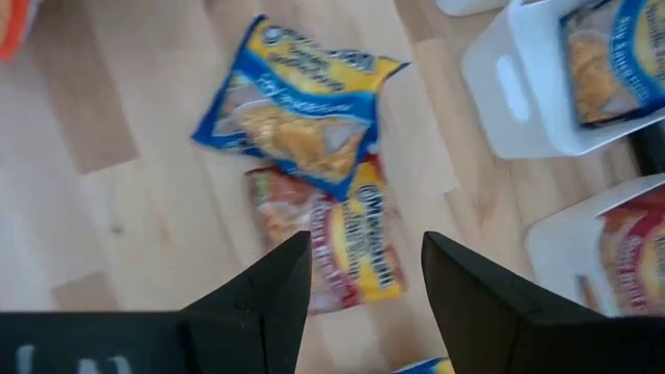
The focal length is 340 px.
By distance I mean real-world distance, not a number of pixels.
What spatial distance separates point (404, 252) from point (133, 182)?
0.776 feet

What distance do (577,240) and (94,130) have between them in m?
0.408

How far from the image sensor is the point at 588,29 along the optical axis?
0.337m

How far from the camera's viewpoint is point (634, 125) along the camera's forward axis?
295mm

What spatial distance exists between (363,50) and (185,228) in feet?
0.734

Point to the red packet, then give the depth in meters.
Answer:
[343,244], 0.258 meters

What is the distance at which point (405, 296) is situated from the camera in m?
0.308

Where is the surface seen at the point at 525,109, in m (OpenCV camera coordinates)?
(0.158, -0.067, 0.280)

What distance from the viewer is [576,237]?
0.291 m

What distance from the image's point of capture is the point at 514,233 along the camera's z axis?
0.342 metres

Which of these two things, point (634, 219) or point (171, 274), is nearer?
point (171, 274)

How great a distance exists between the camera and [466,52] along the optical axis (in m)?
0.333

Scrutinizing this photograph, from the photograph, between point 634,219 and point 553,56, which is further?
point 553,56

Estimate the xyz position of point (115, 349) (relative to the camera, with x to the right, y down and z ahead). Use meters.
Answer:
(-0.024, 0.017, 0.036)

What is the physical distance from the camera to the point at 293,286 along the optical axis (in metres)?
0.080

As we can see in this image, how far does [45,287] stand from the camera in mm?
243

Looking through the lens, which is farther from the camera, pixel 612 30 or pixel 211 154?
pixel 612 30

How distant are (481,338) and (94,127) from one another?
0.982 ft
